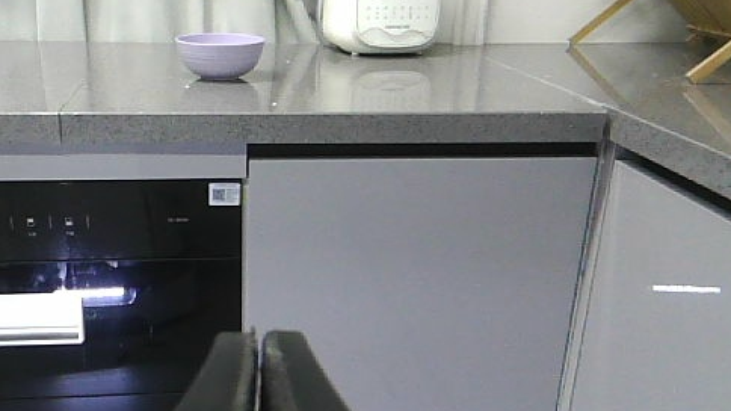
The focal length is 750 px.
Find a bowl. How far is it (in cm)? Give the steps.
Position in the image: (218, 56)
Opposite edges: (180, 56), (259, 56)
Apparent size = 259 - 180 = 79 px
Physical size: about 11.5 cm
Depth = focal length * physical size / apparent size = 750 * 11.5 / 79 = 109.2 cm
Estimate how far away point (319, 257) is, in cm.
100.3
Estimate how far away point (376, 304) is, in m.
1.033
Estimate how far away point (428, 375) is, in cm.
108.1
